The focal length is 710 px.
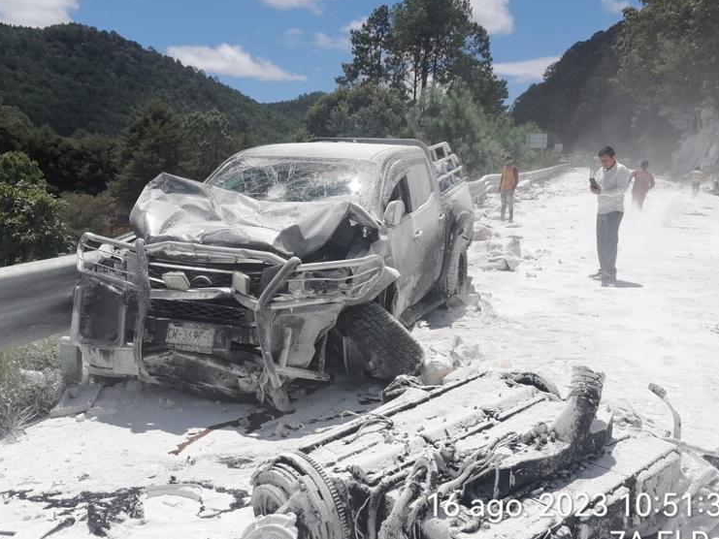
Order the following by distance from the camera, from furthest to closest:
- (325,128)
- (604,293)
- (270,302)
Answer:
(325,128), (604,293), (270,302)

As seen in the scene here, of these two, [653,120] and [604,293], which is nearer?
[604,293]

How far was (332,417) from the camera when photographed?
477 cm

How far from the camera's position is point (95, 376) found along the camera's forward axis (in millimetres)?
5165

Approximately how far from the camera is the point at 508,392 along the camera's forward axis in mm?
3789

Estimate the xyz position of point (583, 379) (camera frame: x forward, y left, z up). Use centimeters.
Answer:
(323, -100, -49)

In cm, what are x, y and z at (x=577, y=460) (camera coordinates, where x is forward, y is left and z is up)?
(313, -94, -83)

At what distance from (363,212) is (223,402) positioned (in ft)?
5.57

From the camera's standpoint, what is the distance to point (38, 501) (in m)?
3.53

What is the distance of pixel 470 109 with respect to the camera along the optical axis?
3760cm

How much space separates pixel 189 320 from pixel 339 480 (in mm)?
2142

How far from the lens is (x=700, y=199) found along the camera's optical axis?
26.5 meters

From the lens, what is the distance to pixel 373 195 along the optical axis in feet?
19.5

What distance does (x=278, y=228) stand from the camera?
521 cm

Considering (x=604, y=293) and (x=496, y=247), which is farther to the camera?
(x=496, y=247)

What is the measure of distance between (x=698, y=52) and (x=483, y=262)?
128 feet

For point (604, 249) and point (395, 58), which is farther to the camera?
point (395, 58)

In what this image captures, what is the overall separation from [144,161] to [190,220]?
6782cm

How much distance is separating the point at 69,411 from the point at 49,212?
24957 mm

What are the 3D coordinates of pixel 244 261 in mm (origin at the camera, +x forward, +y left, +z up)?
(4560, 743, 53)

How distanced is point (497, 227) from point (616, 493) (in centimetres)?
1315

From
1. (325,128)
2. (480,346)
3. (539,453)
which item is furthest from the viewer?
(325,128)

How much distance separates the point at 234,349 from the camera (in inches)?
182
